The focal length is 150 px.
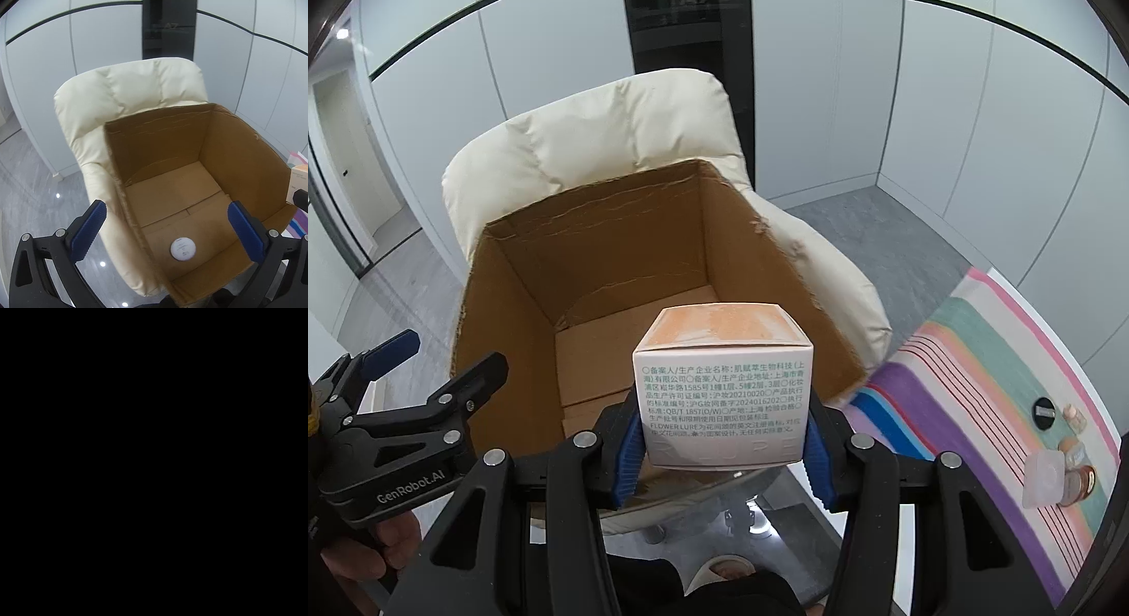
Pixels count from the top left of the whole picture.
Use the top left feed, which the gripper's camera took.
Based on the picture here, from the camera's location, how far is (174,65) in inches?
17.28

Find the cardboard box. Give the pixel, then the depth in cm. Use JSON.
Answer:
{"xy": [246, 151], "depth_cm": 28.0}

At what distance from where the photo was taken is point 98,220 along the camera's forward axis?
0.307 ft

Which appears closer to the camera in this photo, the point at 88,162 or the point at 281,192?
the point at 281,192

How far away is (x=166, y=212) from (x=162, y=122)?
8.86 inches

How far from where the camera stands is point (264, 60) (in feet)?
2.767

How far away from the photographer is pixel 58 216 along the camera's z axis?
0.738m

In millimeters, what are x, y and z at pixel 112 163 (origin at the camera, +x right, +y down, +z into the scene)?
(-56, 13, 191)

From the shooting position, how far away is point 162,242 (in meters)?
0.294

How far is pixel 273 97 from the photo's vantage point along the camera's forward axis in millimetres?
946

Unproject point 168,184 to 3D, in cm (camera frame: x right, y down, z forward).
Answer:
(4.2, 8.9, 41.3)

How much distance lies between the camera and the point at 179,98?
1.570 ft

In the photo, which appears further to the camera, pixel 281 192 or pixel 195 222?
pixel 195 222

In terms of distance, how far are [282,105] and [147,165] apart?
1.366m

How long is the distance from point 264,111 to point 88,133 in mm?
1517

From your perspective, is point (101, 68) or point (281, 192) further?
point (101, 68)

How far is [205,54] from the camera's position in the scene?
0.836 m

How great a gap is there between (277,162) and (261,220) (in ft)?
0.532
